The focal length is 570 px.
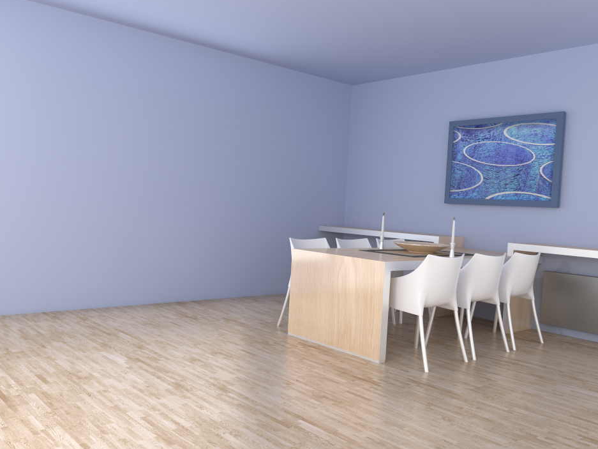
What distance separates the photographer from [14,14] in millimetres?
4778

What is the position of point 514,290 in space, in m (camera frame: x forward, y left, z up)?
(4.73, -1.81, -0.56)

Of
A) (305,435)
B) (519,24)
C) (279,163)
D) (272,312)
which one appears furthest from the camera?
(279,163)

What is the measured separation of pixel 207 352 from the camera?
13.2ft

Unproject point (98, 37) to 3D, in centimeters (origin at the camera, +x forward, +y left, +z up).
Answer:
(525, 185, 173)

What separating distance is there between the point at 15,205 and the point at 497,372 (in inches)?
161

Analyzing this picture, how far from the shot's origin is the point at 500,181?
18.9ft

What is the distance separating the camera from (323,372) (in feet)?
12.1

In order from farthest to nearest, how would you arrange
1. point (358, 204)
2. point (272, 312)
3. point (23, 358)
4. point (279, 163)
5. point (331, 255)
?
point (358, 204) > point (279, 163) > point (272, 312) > point (331, 255) > point (23, 358)

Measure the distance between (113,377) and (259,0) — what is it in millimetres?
3054

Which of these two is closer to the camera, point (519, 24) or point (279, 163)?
point (519, 24)

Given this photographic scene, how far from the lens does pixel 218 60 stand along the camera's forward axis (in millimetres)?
6105

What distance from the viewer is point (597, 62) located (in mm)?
5136

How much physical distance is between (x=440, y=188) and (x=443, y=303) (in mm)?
2562

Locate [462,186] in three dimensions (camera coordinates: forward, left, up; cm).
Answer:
(609, -176, 41)

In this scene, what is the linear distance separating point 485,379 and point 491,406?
540 mm

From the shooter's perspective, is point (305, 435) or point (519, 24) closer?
point (305, 435)

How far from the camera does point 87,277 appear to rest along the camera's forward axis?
17.4ft

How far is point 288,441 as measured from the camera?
2577 mm

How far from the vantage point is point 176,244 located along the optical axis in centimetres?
590

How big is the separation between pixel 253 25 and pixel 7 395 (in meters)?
3.68

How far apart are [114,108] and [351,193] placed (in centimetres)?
326
